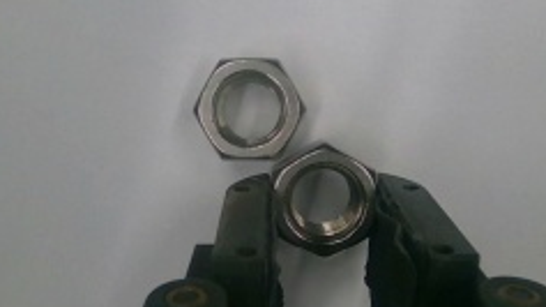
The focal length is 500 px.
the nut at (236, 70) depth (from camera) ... 11 centimetres.
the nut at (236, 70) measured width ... 2 centimetres.
